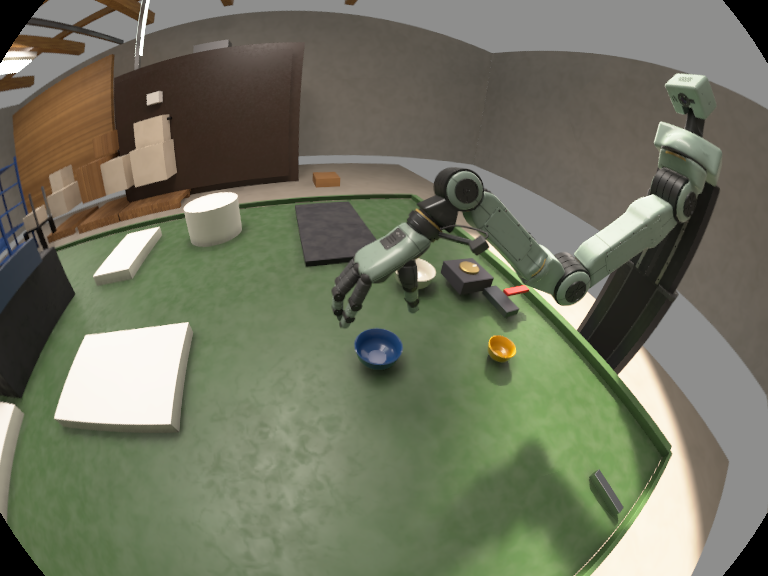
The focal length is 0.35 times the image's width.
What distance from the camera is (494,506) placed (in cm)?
34.9

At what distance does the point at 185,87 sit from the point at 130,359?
16.638ft

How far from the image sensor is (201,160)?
3.670 m

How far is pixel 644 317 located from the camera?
1.876 ft

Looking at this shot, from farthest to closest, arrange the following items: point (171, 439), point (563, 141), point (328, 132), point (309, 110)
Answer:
point (328, 132), point (309, 110), point (563, 141), point (171, 439)

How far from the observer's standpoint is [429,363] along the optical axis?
628mm

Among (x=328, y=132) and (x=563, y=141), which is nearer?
(x=563, y=141)

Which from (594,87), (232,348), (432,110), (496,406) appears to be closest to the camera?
(496,406)

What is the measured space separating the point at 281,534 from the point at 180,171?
18.012 feet

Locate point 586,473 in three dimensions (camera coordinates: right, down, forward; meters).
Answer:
(0.454, 0.416, 0.374)

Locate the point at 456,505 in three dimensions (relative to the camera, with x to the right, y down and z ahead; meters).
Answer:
(0.129, 0.388, 0.356)

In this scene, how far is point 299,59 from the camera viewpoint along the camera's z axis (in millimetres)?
3358

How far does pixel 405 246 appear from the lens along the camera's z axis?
0.410m

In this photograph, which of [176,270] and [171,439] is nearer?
[171,439]

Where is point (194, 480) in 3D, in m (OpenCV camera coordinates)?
(-0.351, 0.356, 0.316)

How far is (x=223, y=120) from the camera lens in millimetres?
3424

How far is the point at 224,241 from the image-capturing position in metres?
1.000

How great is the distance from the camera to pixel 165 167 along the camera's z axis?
306.7cm

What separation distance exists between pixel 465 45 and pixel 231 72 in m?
8.014

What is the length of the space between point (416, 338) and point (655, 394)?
2620 mm

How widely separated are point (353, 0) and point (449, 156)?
6.538m

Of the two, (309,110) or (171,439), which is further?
(309,110)

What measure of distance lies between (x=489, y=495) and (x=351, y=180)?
17.776ft
